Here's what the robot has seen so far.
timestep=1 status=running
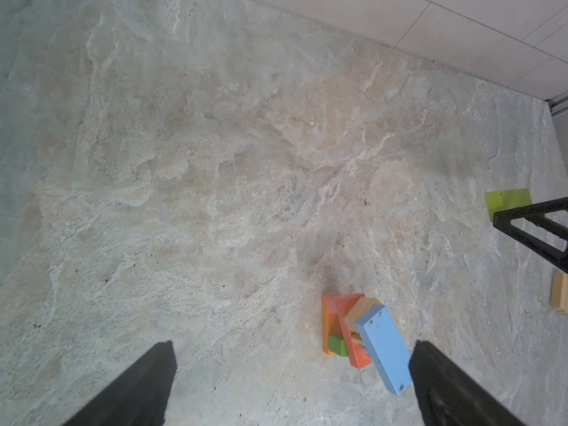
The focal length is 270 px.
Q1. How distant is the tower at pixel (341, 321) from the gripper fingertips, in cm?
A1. Approx. 20.0cm.

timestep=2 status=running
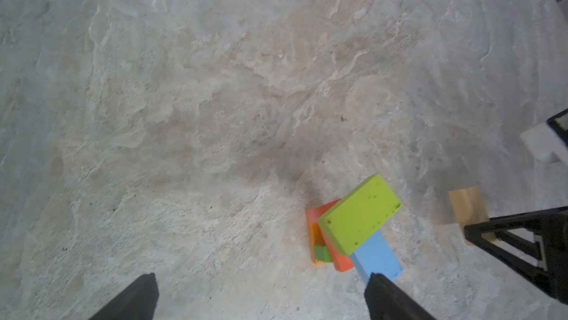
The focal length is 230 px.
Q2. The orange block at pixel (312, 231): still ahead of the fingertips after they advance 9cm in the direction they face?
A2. Yep.

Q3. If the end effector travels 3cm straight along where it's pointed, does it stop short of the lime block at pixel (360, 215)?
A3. Yep.

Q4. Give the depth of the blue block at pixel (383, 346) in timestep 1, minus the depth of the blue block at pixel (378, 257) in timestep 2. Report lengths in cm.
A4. 4.8cm.

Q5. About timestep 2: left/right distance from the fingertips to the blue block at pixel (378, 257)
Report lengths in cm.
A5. 9.4cm to the right.

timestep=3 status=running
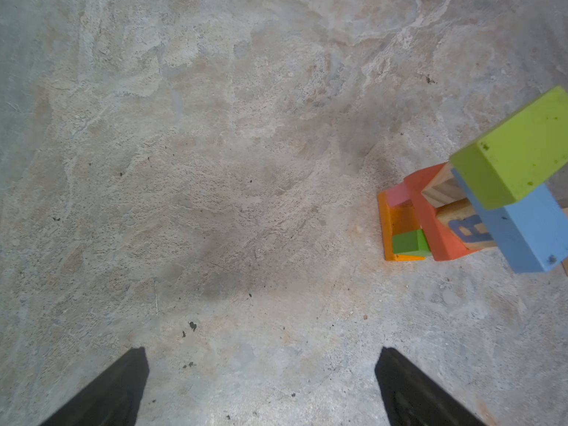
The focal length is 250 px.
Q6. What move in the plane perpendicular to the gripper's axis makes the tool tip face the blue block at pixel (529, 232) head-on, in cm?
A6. 13.1cm to the right and 2.8cm up.

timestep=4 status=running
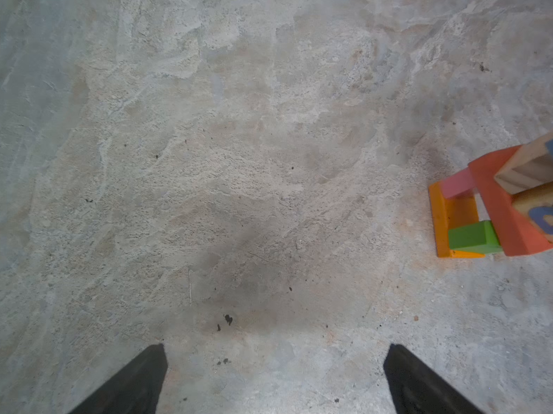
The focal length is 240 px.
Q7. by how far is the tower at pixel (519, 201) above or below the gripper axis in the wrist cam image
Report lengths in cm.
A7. 3.7cm up.

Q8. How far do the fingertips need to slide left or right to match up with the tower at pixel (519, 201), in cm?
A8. 14.0cm to the right.

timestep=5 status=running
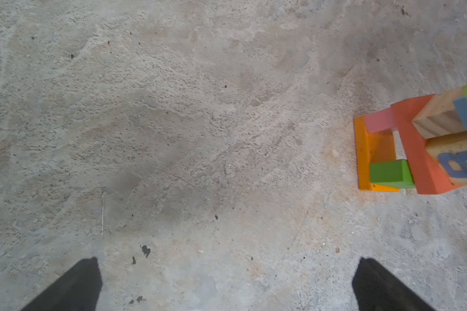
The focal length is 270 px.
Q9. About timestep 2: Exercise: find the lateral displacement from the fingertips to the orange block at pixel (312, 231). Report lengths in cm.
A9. 6.3cm to the right.

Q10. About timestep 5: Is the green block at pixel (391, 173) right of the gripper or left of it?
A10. Right.

